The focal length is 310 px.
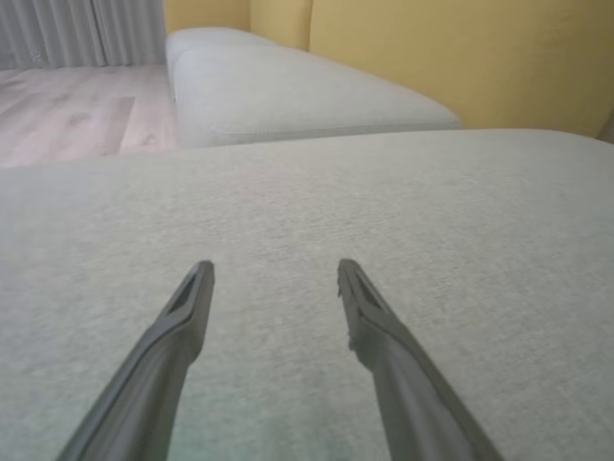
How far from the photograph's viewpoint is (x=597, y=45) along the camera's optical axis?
0.604 meters

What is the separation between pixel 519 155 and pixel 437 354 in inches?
12.70

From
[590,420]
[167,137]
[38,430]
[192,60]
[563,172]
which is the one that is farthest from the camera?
[167,137]

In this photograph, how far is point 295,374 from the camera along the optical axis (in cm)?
12.9

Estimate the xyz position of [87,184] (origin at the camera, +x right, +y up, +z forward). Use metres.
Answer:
(-0.182, 0.039, 0.242)

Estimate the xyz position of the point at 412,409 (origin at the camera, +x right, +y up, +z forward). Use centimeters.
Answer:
(2.1, -3.5, 6.2)

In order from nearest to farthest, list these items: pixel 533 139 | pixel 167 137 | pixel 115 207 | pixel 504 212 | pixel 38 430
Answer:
pixel 38 430 → pixel 115 207 → pixel 504 212 → pixel 533 139 → pixel 167 137

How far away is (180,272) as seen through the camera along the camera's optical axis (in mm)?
166

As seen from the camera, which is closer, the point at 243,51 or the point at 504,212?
the point at 504,212

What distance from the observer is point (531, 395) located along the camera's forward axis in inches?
5.39

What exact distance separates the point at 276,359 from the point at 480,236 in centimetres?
16.6

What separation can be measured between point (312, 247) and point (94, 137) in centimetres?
154.8

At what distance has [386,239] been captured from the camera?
208mm

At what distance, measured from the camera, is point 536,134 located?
49.8 cm

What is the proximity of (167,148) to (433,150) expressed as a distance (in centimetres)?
120.8

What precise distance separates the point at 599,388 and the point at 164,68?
342.3cm

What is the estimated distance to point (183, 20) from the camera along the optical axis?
7.231ft

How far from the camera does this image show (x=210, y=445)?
4.12 inches

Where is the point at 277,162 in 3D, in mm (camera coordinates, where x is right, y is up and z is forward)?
(-29, 65, 300)

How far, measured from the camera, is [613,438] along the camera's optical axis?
0.418ft

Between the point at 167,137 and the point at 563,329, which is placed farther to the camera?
the point at 167,137

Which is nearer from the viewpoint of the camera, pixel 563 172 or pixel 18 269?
pixel 18 269

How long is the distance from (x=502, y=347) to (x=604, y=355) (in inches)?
2.10
